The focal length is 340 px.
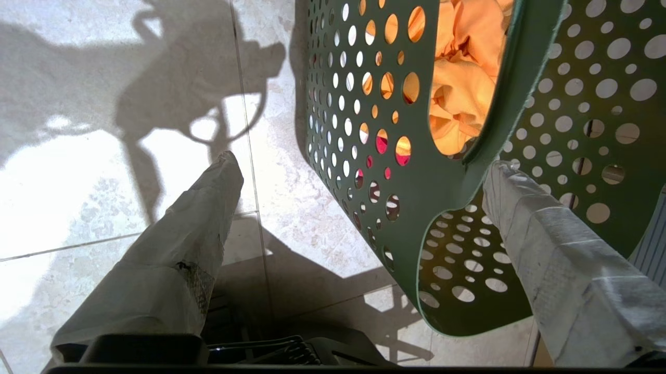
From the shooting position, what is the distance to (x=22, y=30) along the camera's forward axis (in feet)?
1.17

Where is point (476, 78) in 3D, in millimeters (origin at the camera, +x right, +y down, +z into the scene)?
(176, -139, 413)

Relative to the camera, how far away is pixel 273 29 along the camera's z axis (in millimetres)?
458

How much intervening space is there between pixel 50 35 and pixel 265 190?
0.31 meters

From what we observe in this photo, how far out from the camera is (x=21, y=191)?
1.286 feet

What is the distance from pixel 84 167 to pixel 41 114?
0.07 metres

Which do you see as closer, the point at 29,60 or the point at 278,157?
the point at 29,60

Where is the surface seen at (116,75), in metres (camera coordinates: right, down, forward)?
(-0.259, -0.140, 0.401)

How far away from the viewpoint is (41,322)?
17.30 inches

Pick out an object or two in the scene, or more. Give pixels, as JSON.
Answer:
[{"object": "basket wall", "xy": [416, 172]}]

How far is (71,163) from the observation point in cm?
40.5

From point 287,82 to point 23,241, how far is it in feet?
1.27

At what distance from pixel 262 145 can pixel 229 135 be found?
0.163 feet

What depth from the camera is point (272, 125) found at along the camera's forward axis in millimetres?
498

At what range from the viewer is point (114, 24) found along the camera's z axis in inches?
15.25

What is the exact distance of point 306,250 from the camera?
1.948 feet
